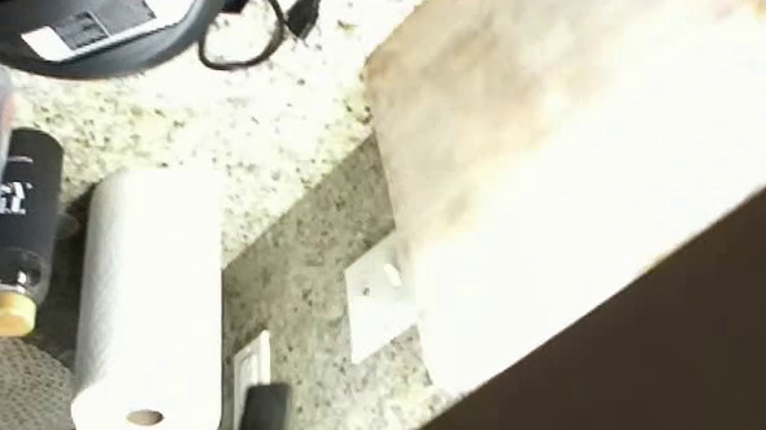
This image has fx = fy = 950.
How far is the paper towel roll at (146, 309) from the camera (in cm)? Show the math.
Physical size ≈ 14.9 cm
Edges: (81, 309), (220, 309)
Apparent size = 220 − 81 = 139 px
Depth = focal length × physical size / apparent size = 950 × 14.9 / 139 = 101.8 cm
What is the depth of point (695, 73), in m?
0.68
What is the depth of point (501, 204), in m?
0.80
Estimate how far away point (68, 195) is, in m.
1.13
